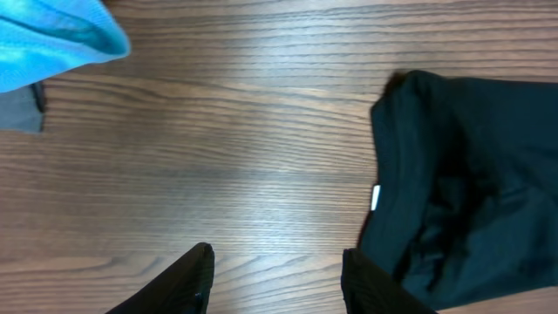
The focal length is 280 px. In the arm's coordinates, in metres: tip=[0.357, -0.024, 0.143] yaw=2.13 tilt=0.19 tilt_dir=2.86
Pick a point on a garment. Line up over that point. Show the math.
Garment: pixel (22, 101)
Going straight down, the gripper lands at: (254, 138)
Error right in the image ≈ -0.157 m
Error up in the image ≈ 0.035 m
Image right, in the arm's axes = (cos(yaw), sin(yaw)) = (cos(2.13), sin(2.13)) = (-0.531, 0.848)
Image up, in the arm's axes = (-sin(yaw), cos(yaw)) = (-0.848, -0.531)
Move = error right × image right + error up × image up = -0.157 × (-0.531, 0.848) + 0.035 × (-0.848, -0.531) = (0.054, -0.152) m
Target = tip + move = (0.357, -0.024) + (0.054, -0.152) = (0.411, -0.176) m
Length of the move = √(0.054² + (-0.152)²) = 0.161 m
Lined up to begin with (within 0.02 m)? 0.161 ≥ 0.02, so no
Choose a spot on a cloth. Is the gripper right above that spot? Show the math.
Cloth: pixel (459, 236)
Going straight down, the gripper lands at: (254, 138)
Error right in the image ≈ 0.211 m
Error up in the image ≈ -0.108 m
Image right, in the arm's axes = (cos(yaw), sin(yaw)) = (cos(2.13), sin(2.13)) = (-0.531, 0.848)
Image up, in the arm's axes = (-sin(yaw), cos(yaw)) = (-0.848, -0.531)
Move = error right × image right + error up × image up = 0.211 × (-0.531, 0.848) + (-0.108) × (-0.848, -0.531) = (-0.020, 0.236) m
Target = tip + move = (0.357, -0.024) + (-0.020, 0.236) = (0.337, 0.212) m
Length of the move = √((-0.020)² + 0.236²) = 0.237 m
Lined up (within 0.02 m)? 0.237 ≥ 0.02, so no
